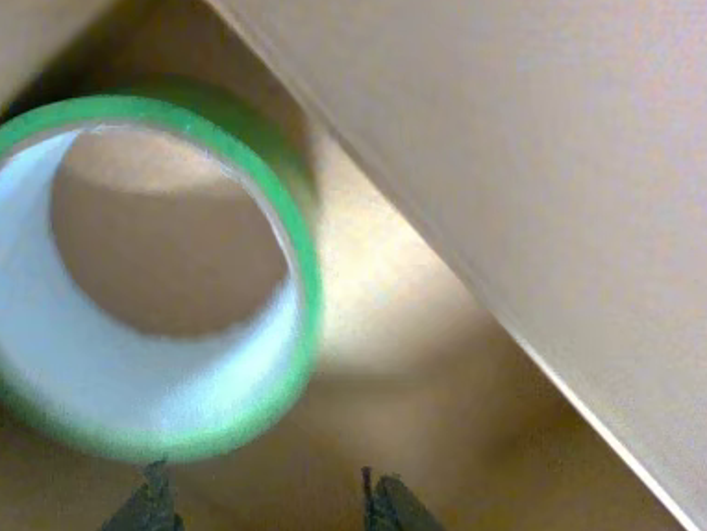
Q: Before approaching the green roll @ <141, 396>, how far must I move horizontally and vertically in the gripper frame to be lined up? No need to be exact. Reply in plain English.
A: The in-plane displacement from the gripper axis to the green roll @ <141, 396> amounts to 39 mm left and 31 mm down.
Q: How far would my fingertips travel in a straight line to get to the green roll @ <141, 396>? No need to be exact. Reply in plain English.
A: The distance separating the green roll @ <141, 396> from the fingertips is 88 mm.
